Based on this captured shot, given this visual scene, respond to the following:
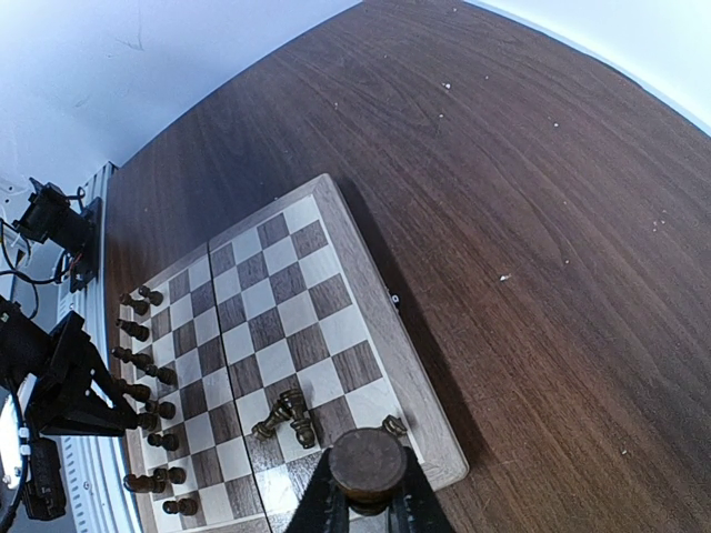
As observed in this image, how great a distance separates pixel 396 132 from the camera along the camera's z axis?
0.389 meters

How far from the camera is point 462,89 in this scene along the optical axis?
391 millimetres

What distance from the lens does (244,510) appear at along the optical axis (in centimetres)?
22.8

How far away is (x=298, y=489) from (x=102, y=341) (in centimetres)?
34.1

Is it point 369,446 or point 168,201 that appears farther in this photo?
point 168,201

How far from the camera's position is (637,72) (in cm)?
32.3

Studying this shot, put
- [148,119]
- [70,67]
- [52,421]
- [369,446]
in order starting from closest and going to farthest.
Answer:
[369,446], [52,421], [70,67], [148,119]

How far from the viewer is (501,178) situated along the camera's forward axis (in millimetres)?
318

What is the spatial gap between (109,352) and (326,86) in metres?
0.452

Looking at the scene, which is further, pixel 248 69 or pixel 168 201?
pixel 248 69

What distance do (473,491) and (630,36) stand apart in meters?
0.483

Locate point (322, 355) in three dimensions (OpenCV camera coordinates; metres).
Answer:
(-0.028, 0.067, 0.269)

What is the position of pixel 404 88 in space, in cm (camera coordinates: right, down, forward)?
(5.3, -21.3, 42.3)

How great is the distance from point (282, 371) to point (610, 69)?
47.7 centimetres

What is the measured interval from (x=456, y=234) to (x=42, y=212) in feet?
1.841

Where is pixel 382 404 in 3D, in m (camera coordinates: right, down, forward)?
(0.014, 0.093, 0.238)

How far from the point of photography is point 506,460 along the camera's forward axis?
215 mm

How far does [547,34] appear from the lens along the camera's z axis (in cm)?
39.9

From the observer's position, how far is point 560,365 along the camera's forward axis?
232 millimetres

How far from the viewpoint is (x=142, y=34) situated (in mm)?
505

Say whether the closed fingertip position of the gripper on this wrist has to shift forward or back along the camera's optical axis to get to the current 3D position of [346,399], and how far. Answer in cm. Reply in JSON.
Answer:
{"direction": "forward", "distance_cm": 15.6}

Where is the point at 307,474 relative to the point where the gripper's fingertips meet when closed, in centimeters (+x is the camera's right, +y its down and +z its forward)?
(-3.9, 9.0, 13.7)

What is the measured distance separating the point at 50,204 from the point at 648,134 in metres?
0.760

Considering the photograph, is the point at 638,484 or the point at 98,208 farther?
the point at 98,208

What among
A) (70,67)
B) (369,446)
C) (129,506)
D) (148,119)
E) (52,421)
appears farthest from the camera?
(148,119)

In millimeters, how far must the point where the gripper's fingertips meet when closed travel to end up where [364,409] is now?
155

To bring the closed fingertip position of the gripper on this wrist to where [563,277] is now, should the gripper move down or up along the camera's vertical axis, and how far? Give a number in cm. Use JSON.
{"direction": "up", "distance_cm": 4.4}
